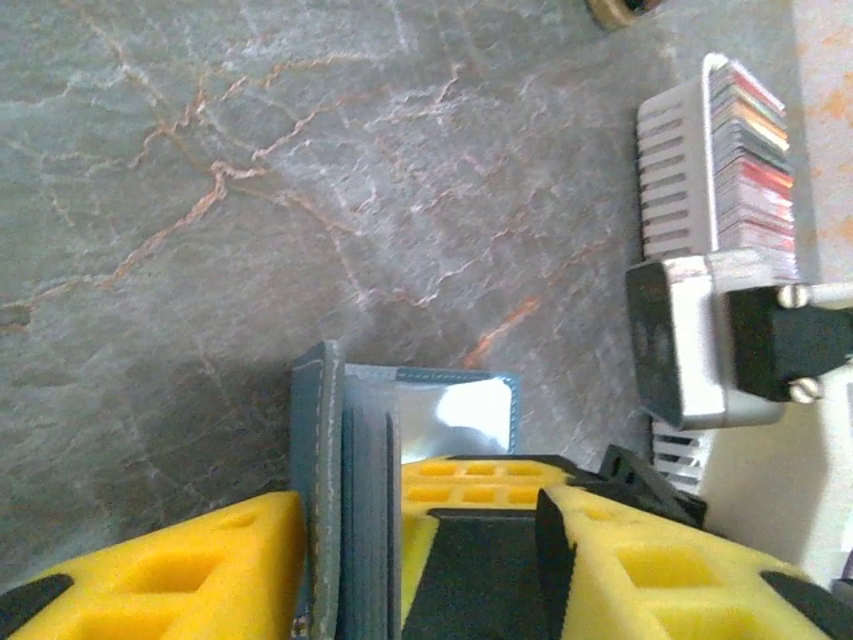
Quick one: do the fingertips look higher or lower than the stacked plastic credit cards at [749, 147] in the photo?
lower
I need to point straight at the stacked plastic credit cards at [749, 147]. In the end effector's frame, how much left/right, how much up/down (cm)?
right: 16, up: 4
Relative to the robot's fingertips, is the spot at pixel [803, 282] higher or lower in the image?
higher
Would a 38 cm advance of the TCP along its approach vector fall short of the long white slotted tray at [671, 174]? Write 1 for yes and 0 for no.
0
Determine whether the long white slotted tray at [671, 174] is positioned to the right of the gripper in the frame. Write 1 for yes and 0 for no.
1
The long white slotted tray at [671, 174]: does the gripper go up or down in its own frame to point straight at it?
up
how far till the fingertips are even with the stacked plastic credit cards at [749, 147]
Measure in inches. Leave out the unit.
8
